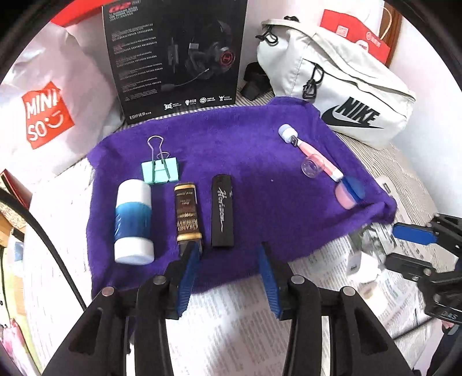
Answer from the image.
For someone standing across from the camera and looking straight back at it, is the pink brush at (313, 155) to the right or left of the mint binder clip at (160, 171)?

left

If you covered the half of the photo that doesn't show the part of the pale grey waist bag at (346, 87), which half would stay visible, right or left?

right

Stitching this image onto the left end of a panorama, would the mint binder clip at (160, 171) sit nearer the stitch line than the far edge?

no

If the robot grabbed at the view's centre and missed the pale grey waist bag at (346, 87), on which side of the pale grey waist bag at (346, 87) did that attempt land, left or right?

left

